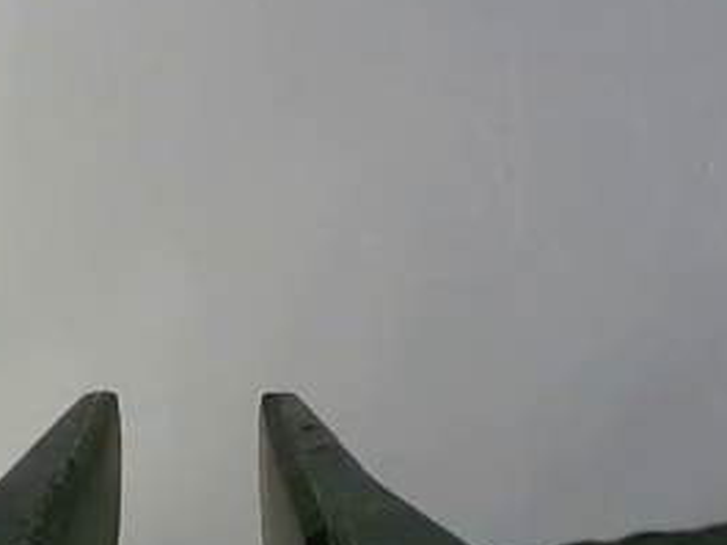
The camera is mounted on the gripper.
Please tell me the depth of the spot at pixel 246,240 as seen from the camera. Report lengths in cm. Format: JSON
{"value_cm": 71.0}

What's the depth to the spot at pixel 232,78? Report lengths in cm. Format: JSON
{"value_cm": 68.2}

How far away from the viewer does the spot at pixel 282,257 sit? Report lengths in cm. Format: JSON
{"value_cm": 71.1}

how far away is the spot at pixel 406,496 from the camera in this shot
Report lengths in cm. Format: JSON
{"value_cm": 74.8}

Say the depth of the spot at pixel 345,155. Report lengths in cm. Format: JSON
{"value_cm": 68.9}

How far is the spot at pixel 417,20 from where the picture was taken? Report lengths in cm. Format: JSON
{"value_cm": 66.4}

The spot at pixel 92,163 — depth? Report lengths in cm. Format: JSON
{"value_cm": 70.4}

